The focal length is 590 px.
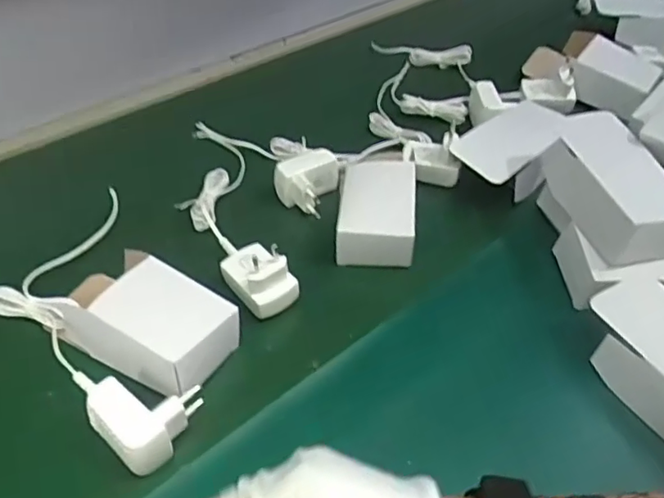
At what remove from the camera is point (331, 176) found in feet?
1.906

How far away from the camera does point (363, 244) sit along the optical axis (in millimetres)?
502

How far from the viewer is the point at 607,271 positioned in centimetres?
45.8

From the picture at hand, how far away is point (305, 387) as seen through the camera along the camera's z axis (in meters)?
0.437

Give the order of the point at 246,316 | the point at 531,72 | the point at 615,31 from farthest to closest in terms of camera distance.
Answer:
the point at 615,31
the point at 531,72
the point at 246,316

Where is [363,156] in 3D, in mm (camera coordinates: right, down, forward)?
(32, -95, 608)

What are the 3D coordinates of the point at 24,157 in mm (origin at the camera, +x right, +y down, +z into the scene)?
(-313, -93, 615)

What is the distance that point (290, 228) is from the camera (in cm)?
55.1

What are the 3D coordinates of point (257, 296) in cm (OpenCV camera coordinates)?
(-5.7, 3.6, 46.0)

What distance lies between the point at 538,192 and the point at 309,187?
224mm

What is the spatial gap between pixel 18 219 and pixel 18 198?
2.4 cm

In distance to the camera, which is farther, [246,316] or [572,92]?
[572,92]

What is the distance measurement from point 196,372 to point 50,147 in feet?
1.155

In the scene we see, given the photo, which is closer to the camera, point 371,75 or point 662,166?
point 662,166

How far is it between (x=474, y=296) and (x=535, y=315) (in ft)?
0.164

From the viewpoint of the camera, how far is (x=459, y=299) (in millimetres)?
490

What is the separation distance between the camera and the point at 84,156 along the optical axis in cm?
62.7

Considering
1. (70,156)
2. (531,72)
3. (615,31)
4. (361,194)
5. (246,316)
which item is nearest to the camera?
(246,316)

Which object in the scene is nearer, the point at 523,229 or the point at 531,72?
the point at 523,229

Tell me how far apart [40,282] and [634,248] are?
0.464 m

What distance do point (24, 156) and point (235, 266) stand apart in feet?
0.970

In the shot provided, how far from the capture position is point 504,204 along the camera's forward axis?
0.580m

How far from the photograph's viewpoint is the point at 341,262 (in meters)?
0.515
